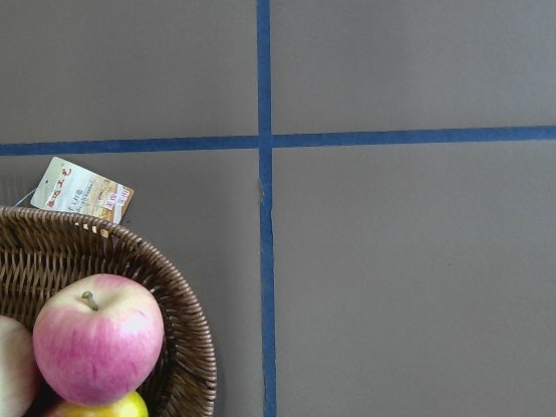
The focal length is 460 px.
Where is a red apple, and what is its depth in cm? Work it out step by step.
Location: (97, 337)
Edge pixels: (68, 286), (131, 390)
Apparent span = sqrt((131 - 68)**2 + (390 - 286)**2) = 122 px
True span ~ 7.9 cm
Distance from the camera = focal length * true span / apparent span = 460 * 7.9 / 122 = 29.8 cm
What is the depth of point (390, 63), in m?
0.349
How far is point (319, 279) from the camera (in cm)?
35.5
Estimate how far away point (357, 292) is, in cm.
35.3
